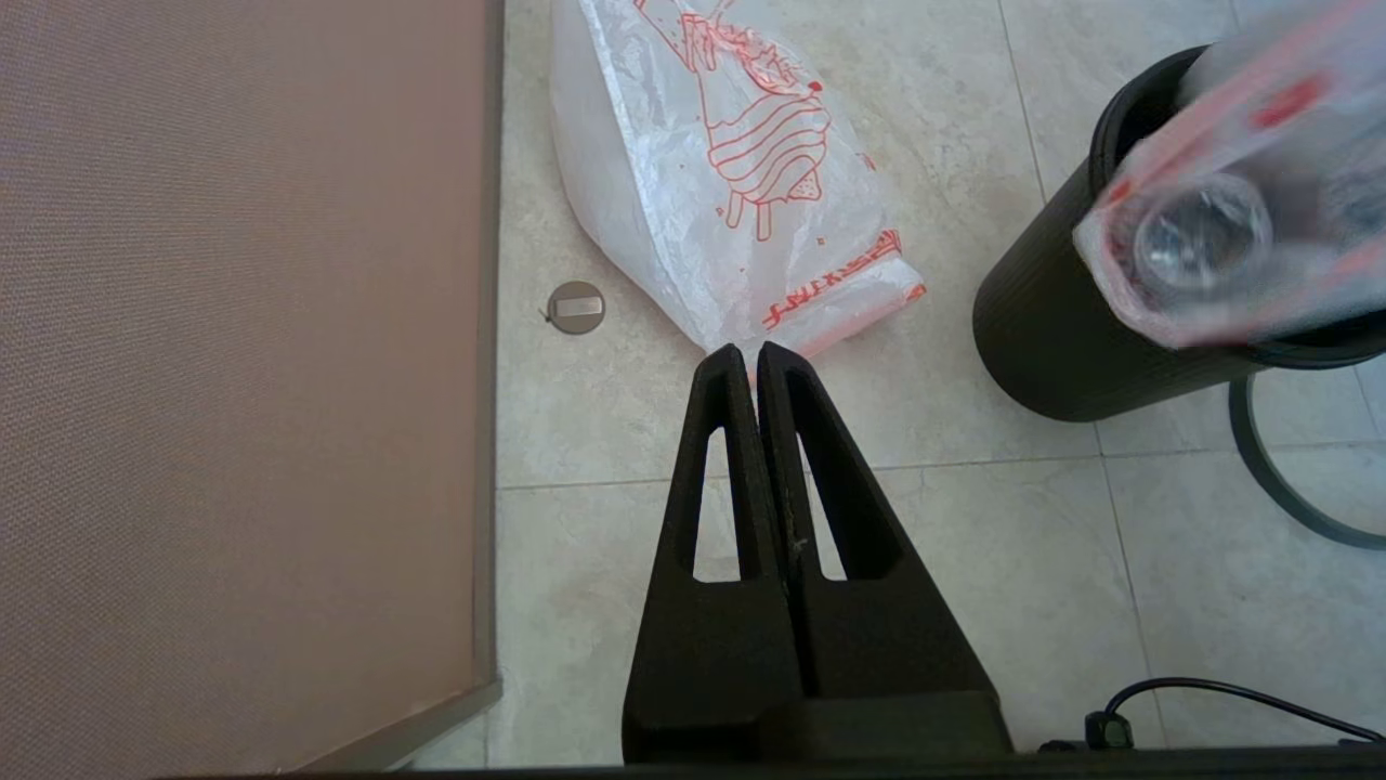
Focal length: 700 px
1. With fingers that open to 100 millimeters, is the small round metal disc too wide for the gripper to close around it?
no
2. Moving the small round metal disc toward the bag at (x=715, y=164): up or down, as seen in the picture?
up
